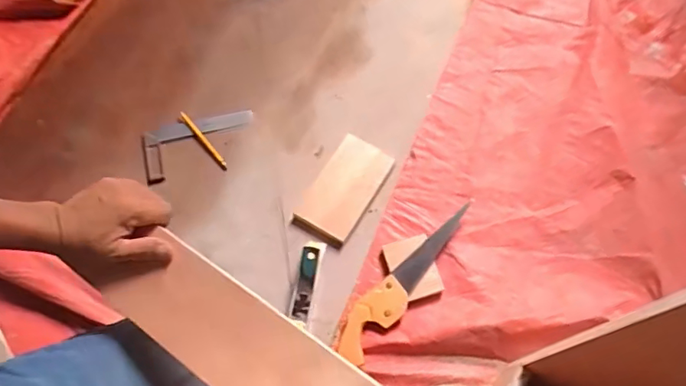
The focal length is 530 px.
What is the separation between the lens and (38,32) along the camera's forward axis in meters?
1.076

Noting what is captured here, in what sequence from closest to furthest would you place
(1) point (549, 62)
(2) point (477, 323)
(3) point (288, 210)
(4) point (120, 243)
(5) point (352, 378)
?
(5) point (352, 378)
(4) point (120, 243)
(2) point (477, 323)
(3) point (288, 210)
(1) point (549, 62)

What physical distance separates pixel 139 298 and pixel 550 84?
0.845 metres

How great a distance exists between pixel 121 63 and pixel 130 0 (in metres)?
0.155

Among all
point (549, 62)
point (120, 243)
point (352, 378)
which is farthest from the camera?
point (549, 62)

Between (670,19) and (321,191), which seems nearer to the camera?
(321,191)

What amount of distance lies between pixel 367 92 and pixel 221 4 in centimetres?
38.5

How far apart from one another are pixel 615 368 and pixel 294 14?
87.4 cm

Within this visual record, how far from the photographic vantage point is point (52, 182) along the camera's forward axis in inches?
37.89

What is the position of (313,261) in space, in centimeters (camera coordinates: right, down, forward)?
(-4.6, 10.7, 82.5)

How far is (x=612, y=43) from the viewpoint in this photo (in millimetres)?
1053

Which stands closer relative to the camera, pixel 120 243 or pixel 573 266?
pixel 120 243

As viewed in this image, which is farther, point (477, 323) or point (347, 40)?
point (347, 40)

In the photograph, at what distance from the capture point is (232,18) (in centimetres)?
111.0

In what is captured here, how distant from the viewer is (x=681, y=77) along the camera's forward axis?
105.6 cm

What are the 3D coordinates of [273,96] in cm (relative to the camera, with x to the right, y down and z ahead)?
(-13.3, -18.4, 100.8)

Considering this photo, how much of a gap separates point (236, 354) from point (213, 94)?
567 millimetres

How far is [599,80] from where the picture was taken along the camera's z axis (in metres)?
1.024

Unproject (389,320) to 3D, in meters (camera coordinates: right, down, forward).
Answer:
(0.074, 0.202, 0.837)

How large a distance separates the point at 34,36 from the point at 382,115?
0.730 m

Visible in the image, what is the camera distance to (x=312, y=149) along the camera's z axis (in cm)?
97.0

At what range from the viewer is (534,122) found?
1.006m

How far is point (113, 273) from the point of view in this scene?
58.8 cm
